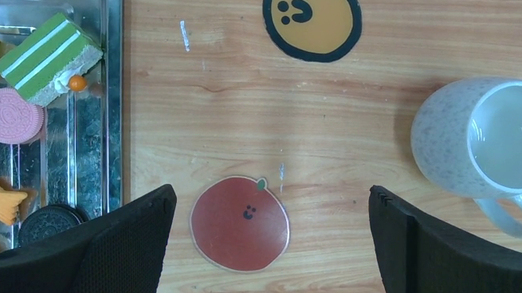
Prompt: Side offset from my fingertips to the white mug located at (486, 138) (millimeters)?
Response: Maybe 184 mm right.

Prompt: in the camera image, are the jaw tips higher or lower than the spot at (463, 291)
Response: In the camera image, the jaw tips appear higher than the spot at (463, 291).

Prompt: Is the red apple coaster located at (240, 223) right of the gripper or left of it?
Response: From what I can see, left.

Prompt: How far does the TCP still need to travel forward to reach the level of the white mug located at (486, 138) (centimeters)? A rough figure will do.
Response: Roughly 12 cm ahead of the tips.

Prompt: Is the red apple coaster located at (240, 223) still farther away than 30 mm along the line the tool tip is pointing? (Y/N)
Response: Y

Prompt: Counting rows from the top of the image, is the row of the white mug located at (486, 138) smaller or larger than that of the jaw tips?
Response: The row number is smaller for the white mug located at (486, 138).

